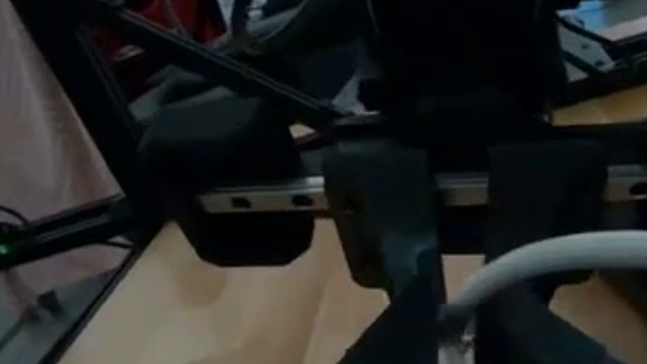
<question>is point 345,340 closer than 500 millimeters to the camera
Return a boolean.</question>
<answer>True</answer>
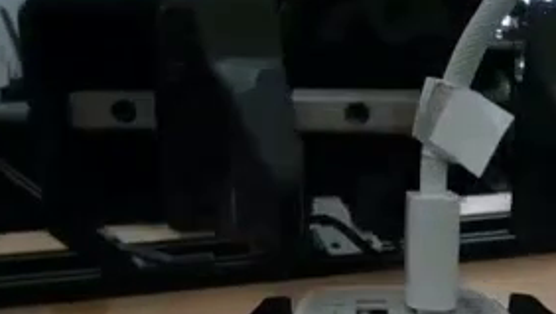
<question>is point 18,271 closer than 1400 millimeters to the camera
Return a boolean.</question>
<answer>True</answer>
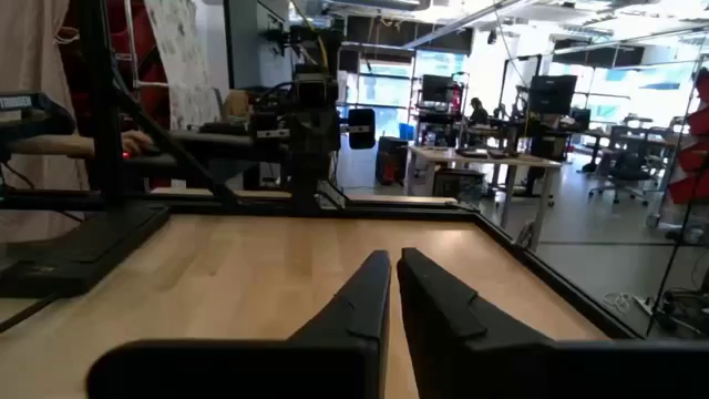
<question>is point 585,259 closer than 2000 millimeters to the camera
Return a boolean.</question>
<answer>False</answer>
